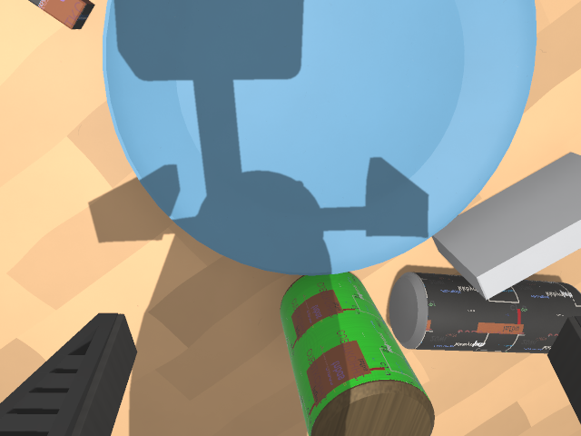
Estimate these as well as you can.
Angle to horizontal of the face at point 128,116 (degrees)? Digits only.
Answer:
30
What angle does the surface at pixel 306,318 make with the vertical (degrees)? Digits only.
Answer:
0
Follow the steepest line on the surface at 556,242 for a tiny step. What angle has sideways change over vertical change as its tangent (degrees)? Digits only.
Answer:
90
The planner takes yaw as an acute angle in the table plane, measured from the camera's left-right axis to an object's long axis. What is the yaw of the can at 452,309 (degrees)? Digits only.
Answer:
9
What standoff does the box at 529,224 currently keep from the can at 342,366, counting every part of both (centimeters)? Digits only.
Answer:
6.0
